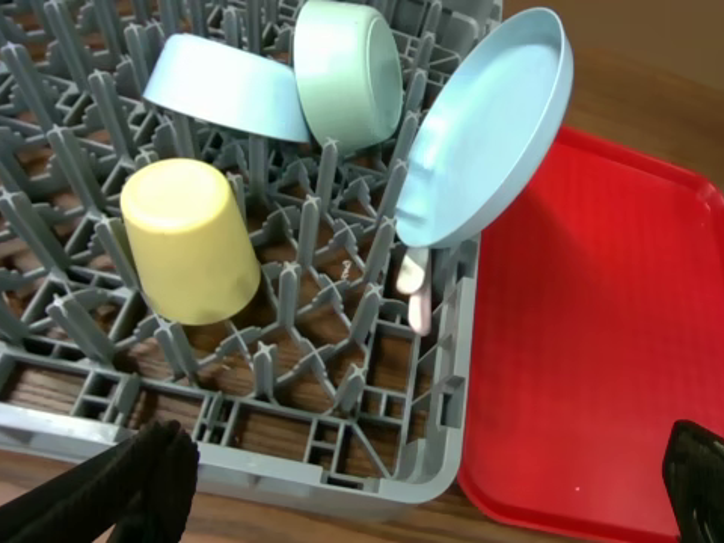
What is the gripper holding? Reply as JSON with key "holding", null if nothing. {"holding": null}
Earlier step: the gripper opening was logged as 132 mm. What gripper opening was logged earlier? The logged gripper opening was 132 mm.
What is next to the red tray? The grey dish rack
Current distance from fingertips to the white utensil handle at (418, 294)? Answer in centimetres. Around 26.1 cm
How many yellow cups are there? There is one yellow cup.
